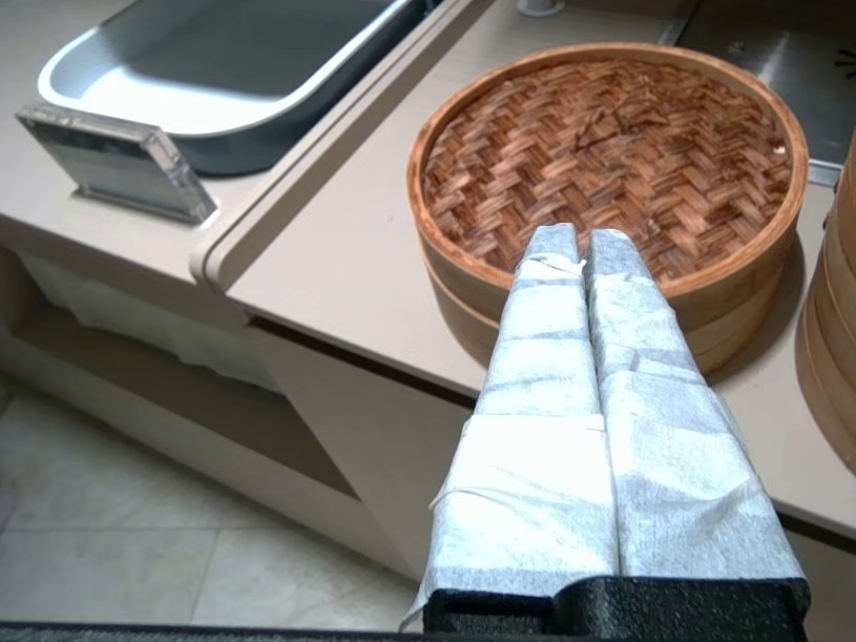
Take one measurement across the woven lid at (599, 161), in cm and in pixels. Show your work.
Physical size ≈ 26.6 cm
Edges: (422, 151), (795, 173)
Apparent size = √((795 - 422)² + (173 - 151)²) = 374 px
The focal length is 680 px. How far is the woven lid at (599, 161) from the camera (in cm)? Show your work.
Distance from the camera = focal length · physical size / apparent size = 680 · 26.6 / 374 = 48.4 cm
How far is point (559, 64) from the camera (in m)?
0.56
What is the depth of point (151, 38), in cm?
87.4
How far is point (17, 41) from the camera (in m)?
0.96
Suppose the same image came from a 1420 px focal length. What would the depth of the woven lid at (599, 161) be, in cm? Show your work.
Distance from the camera = focal length · physical size / apparent size = 1420 · 26.6 / 374 = 101.0 cm
